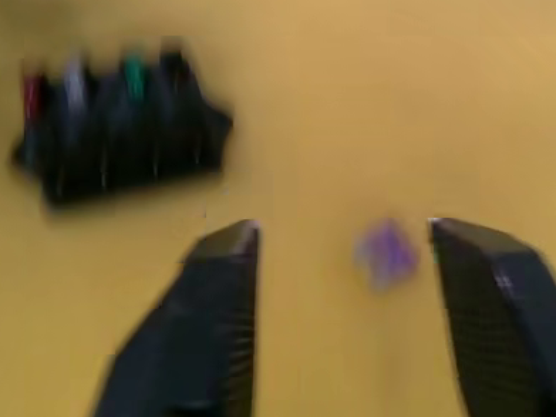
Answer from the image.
Quick one: depth of the purplish fuse at (x=384, y=252)?
A) 3.2 in
B) 7.0 in
B

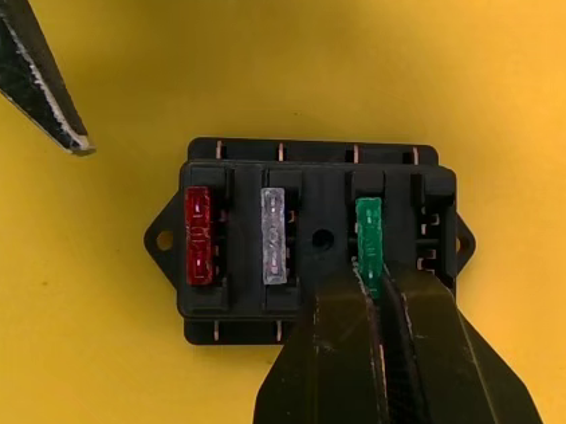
Quick one: depth of the grey fuse at (x=275, y=236)?
A) 4.4 in
B) 8.2 in
C) 2.4 in
D) 15.2 in
A

